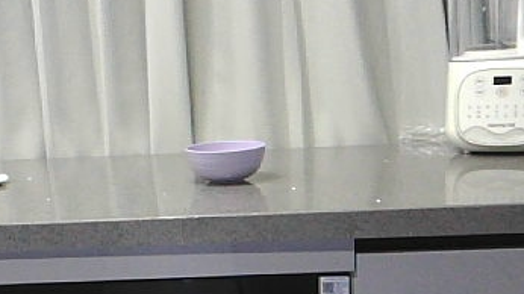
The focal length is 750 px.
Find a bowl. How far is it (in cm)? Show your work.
Pixel: (224, 161)
Edge pixels: (190, 162), (261, 162)
Size in the image = 261 - 190 = 71 px
True size ≈ 11.3 cm
Distance = focal length * true size / size in the image = 750 * 11.3 / 71 = 119.4 cm
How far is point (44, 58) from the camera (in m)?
1.593
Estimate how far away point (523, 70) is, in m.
1.231
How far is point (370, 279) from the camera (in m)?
0.941
